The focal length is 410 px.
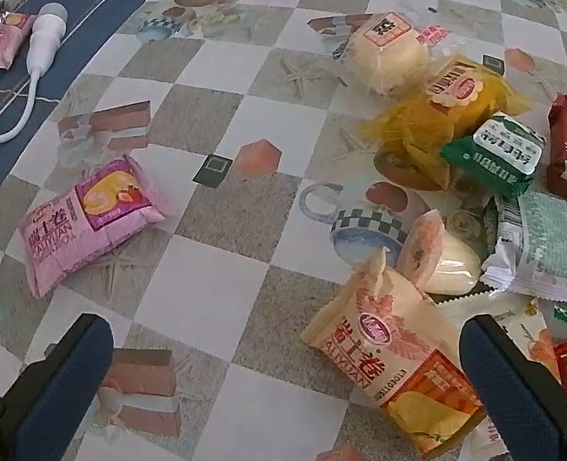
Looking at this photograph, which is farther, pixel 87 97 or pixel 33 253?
pixel 87 97

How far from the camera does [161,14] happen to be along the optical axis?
0.375m

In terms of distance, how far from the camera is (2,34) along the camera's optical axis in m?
0.362

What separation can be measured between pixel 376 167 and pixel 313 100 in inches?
2.94

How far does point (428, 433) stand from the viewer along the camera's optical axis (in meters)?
0.160

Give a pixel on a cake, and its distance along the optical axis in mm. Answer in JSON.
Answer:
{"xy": [386, 51], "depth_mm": 247}

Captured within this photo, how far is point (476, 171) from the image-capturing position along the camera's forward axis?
0.694 feet

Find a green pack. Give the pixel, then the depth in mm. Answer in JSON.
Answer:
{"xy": [496, 155], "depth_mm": 200}

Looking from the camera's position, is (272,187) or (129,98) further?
(129,98)

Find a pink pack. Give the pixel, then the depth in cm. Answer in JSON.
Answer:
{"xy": [90, 221], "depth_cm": 22.7}

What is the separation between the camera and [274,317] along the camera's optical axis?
22.5 centimetres

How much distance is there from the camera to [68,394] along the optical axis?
0.079m

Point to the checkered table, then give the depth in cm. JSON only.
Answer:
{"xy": [220, 115], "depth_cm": 29.7}

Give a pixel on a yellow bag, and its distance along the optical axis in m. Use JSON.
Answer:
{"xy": [446, 111], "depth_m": 0.221}

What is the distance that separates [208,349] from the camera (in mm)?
220

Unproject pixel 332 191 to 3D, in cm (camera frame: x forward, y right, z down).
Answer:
(25.6, 3.1, -2.5)

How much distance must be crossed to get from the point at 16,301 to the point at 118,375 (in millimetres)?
102

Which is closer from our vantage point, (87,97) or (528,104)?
(528,104)

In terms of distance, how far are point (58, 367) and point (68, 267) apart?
0.561ft

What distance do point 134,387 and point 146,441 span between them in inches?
1.28

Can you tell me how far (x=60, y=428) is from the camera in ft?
0.239

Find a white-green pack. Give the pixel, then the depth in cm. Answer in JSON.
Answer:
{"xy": [536, 246], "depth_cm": 18.3}

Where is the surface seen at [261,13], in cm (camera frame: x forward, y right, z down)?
(35.2, -2.1, -20.7)
